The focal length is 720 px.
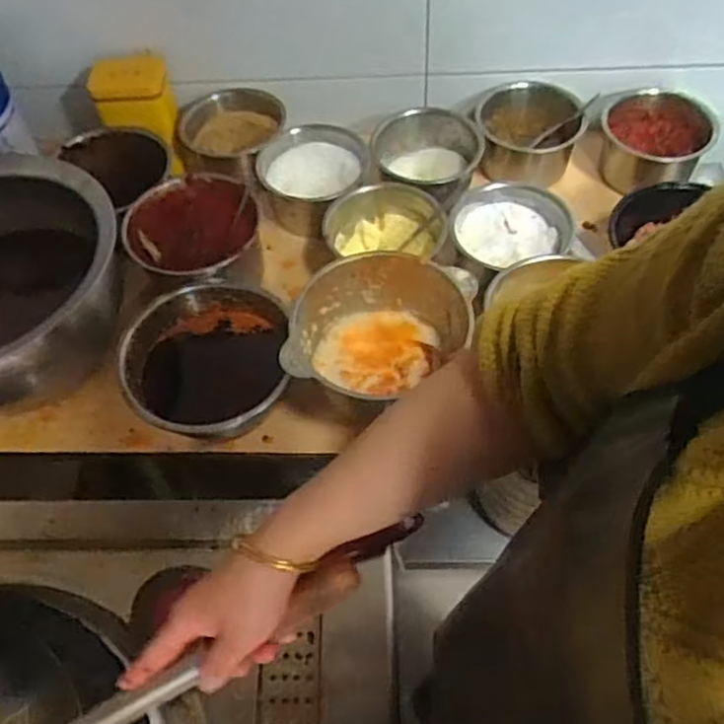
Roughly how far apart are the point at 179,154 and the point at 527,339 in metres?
0.67

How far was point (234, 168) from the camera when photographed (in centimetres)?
94.1

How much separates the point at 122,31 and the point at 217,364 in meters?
0.54

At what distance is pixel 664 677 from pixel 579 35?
1019 millimetres

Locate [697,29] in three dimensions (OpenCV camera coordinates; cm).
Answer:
(51.6, -51.1, 110.0)

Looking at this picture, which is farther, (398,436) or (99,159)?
(99,159)

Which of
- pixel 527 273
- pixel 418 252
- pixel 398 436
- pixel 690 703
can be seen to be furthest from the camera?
pixel 418 252

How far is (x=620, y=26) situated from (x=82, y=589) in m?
1.05

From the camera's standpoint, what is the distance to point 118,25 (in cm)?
99.3

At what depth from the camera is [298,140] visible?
910mm

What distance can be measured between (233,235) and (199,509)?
29.4cm

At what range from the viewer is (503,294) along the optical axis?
28.67 inches

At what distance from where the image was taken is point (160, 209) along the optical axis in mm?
845

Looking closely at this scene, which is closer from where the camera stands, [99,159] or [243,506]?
[243,506]

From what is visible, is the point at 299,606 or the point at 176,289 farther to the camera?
the point at 176,289

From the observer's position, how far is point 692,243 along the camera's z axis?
0.30m

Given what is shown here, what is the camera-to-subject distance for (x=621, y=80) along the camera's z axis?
0.95 metres

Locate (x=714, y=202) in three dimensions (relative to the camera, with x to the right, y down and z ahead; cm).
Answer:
(14.8, -6.7, 30.0)

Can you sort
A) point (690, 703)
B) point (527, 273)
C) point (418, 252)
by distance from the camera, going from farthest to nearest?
point (418, 252) > point (527, 273) > point (690, 703)

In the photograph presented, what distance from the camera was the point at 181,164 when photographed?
0.94 meters

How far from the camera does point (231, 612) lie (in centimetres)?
48.1

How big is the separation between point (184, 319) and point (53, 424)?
0.590 ft

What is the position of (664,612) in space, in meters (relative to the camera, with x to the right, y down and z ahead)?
(0.107, 0.088, 0.253)
